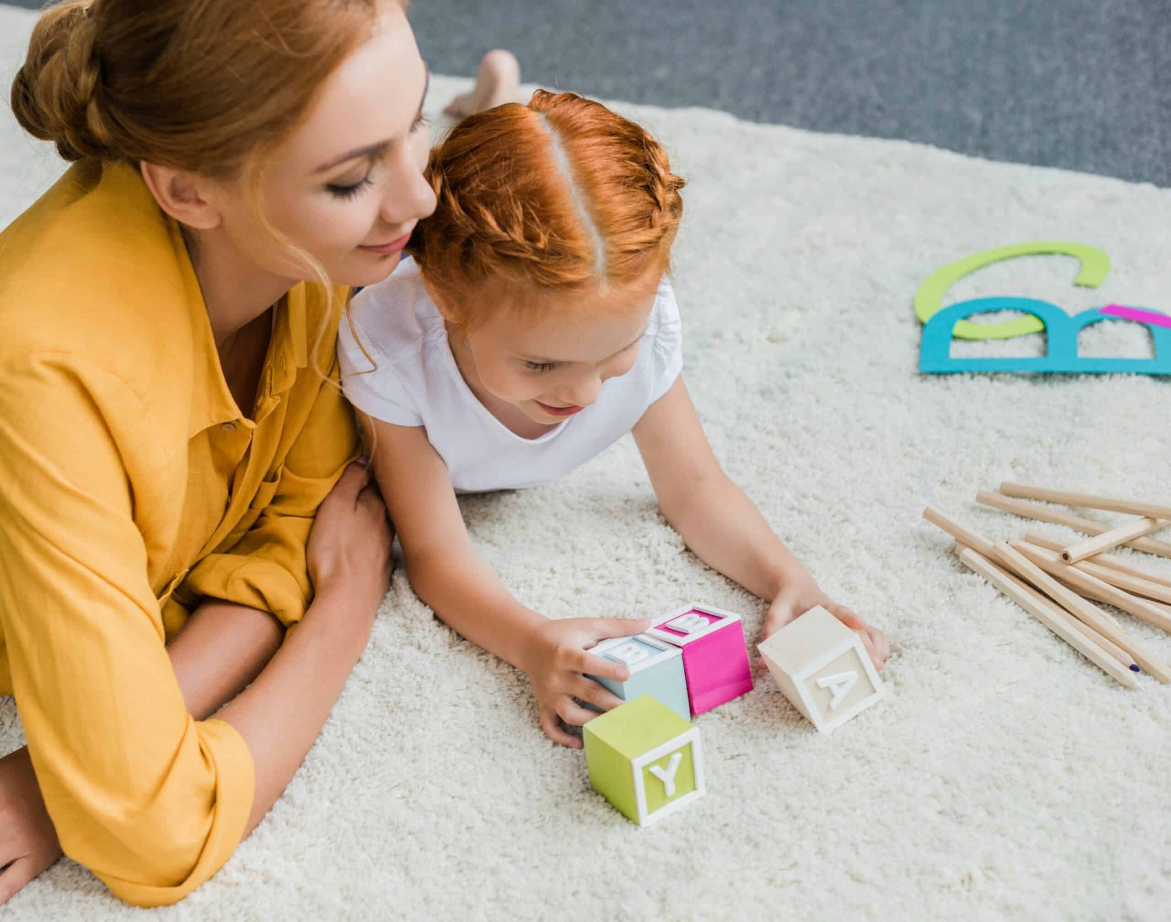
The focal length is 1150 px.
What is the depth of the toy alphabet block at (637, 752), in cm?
80.9
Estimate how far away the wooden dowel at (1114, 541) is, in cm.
100.4
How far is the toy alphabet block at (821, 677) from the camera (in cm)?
87.4
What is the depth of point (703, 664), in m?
0.904
